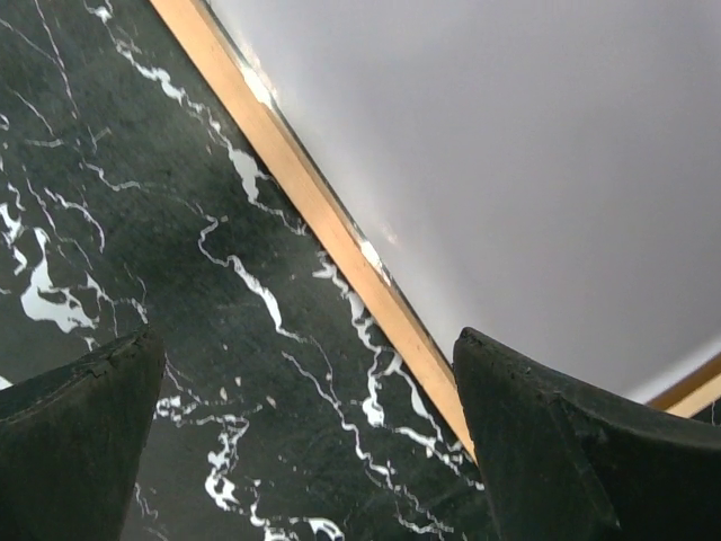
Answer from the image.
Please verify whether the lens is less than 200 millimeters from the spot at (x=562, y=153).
No.
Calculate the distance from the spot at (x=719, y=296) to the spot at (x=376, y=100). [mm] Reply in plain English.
Approximately 261 millimeters.
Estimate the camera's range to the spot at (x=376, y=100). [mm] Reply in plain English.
Close to 256 millimeters.
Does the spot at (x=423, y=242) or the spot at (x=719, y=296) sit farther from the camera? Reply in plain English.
The farther one is the spot at (x=719, y=296).
